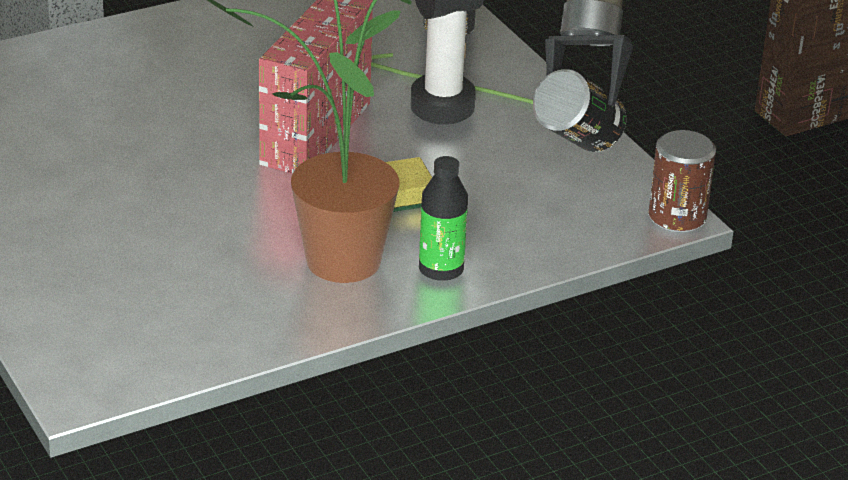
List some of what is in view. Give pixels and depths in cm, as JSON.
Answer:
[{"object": "can", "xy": [578, 111], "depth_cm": 256.7}]

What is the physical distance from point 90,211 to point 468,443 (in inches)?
50.07

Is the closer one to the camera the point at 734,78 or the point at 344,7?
the point at 344,7

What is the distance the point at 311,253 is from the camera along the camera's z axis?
8.727 ft

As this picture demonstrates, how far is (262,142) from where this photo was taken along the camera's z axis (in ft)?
9.35

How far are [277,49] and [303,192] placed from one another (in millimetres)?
262

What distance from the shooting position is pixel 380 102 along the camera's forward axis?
3008 millimetres

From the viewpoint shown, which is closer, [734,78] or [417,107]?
[417,107]

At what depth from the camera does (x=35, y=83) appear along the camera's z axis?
118.68 inches

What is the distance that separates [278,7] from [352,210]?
0.70 m

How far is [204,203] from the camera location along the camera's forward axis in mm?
2797

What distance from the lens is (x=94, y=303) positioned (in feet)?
8.59

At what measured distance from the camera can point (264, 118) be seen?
282.7 centimetres

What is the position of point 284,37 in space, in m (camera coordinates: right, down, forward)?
(-0.178, -0.258, 2.824)

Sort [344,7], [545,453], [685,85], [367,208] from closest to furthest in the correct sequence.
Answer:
[367,208] < [344,7] < [545,453] < [685,85]

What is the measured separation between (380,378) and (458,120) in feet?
3.71

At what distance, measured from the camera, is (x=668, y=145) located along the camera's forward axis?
274.4cm

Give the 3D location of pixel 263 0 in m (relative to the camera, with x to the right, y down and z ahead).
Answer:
(-0.234, -0.349, 3.224)
